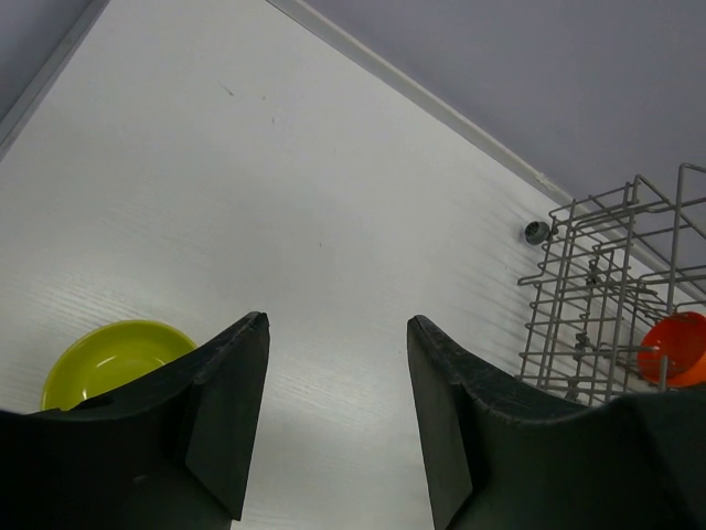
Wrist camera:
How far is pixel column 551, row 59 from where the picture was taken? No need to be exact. about 49 centimetres
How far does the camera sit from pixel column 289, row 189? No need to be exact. about 46 centimetres
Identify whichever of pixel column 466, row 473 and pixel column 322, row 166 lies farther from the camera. pixel column 322, row 166
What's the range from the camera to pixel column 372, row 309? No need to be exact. about 48 centimetres
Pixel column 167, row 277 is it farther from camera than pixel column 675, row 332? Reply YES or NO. NO
